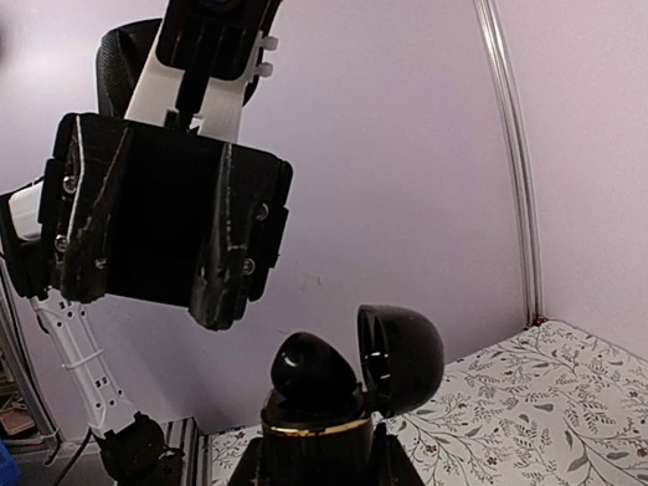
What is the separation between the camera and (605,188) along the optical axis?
585 millimetres

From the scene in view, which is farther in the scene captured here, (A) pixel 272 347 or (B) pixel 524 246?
(B) pixel 524 246

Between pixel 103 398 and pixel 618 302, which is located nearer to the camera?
pixel 103 398

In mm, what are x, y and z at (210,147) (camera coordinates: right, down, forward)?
(-41, -35, 147)

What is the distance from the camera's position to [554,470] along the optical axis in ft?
1.37

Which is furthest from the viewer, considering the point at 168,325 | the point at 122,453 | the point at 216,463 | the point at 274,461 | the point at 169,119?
the point at 168,325

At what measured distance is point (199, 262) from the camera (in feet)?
0.51

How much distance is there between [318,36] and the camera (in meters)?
0.66

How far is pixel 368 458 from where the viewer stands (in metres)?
0.08

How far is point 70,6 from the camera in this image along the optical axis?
0.56m

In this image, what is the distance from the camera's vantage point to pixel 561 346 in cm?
67.8

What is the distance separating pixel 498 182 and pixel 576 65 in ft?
0.93

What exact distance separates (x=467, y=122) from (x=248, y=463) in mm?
777

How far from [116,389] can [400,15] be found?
750 millimetres

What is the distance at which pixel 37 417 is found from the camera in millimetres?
647

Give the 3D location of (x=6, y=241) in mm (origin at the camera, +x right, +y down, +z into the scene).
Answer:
(-357, 0, 384)

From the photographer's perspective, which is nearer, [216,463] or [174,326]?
[216,463]

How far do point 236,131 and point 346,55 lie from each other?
23.02 inches

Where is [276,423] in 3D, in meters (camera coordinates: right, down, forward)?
(-0.009, 0.035, 0.076)

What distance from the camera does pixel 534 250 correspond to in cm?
80.3

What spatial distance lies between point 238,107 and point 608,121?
621mm

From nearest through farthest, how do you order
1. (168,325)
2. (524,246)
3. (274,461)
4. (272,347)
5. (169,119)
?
(274,461) → (169,119) → (168,325) → (272,347) → (524,246)

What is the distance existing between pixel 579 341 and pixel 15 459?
111.3cm
